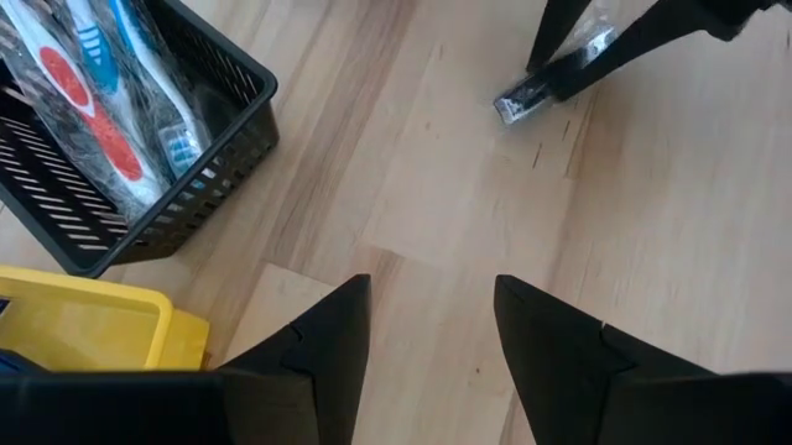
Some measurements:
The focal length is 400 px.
[request] In a 1x2 grid whose cells are indexed by decreasing x, which cell contains the yellow basket @ (81, 325), column 1 or column 0?
[reply] column 1
[request] Does the left half of the photo contain more or less of the yellow basket @ (81, 325) than the right half?
[reply] more
